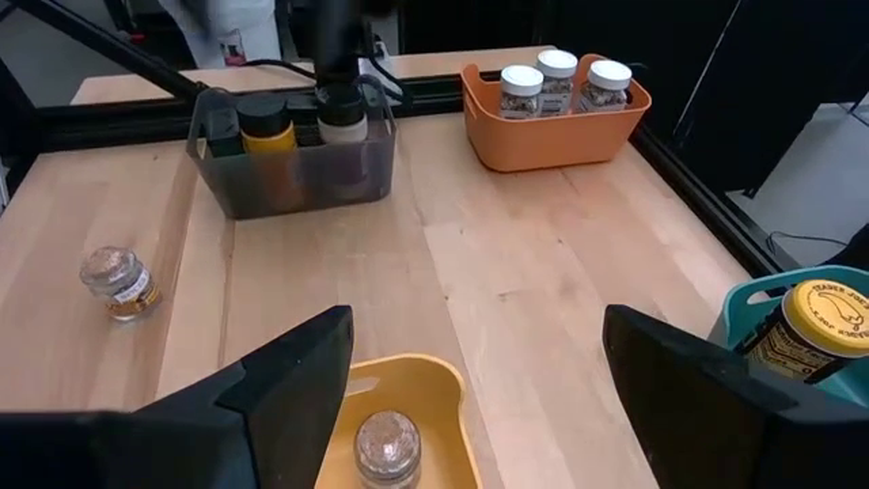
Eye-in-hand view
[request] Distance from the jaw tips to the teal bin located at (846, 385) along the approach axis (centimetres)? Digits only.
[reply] 19.1
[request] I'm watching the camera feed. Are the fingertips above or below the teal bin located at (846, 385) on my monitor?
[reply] above
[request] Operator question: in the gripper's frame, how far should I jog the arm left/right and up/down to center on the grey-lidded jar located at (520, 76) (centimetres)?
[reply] right by 7.6; up by 6.0
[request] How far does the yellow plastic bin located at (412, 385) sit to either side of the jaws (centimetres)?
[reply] left by 2.7
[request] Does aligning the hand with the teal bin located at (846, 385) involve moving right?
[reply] yes
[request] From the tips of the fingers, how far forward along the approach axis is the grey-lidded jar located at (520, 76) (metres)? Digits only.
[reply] 0.403
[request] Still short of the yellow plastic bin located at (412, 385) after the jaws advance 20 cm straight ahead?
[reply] no
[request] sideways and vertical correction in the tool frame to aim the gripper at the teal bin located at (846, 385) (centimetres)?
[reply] right by 31.2; down by 16.8
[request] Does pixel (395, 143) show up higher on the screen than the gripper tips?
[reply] yes
